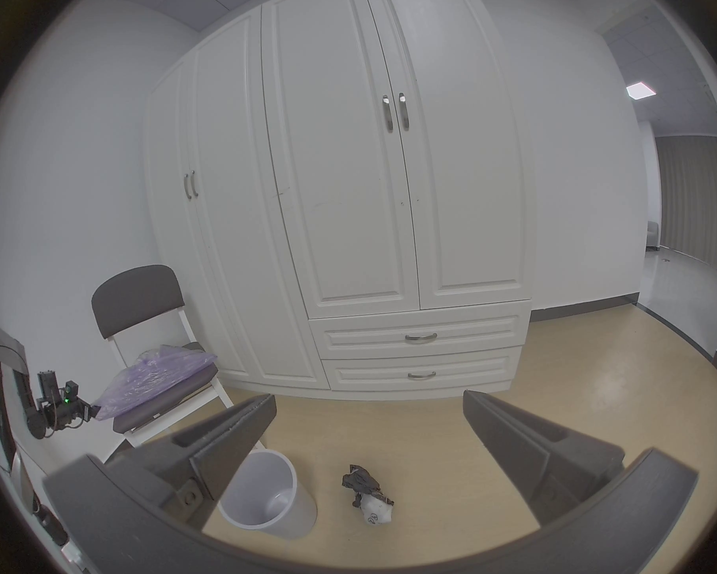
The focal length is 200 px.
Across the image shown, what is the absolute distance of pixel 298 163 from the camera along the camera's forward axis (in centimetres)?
56.1

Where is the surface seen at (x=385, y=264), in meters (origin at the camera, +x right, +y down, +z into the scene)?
(0.082, -0.070, 0.622)

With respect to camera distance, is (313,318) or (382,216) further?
(313,318)

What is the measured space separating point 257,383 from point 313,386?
341 mm

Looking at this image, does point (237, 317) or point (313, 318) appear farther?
point (237, 317)

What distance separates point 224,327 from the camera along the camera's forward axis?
85.3 centimetres

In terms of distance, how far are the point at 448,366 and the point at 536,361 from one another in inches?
23.35

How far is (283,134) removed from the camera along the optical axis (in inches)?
21.00

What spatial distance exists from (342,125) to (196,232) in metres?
0.700

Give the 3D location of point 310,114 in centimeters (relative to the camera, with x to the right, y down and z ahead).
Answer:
(-14.7, -51.7, 50.2)

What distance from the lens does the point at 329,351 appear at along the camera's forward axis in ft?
2.534

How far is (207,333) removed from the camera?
0.898m

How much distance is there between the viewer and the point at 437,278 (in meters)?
0.607

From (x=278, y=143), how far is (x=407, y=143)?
15.48 inches

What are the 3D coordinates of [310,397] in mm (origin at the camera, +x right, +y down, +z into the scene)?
(-241, 539, 913)

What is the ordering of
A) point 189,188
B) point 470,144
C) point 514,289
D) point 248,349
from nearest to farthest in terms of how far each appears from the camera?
point 470,144 < point 514,289 < point 189,188 < point 248,349

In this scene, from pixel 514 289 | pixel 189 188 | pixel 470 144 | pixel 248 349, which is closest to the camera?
pixel 470 144

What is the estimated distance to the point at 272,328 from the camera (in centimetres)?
79.0

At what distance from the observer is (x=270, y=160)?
0.569m

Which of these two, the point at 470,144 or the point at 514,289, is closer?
the point at 470,144

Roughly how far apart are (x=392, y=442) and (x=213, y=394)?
0.640 m

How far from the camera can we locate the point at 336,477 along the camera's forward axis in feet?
1.735

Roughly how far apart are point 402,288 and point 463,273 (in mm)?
195
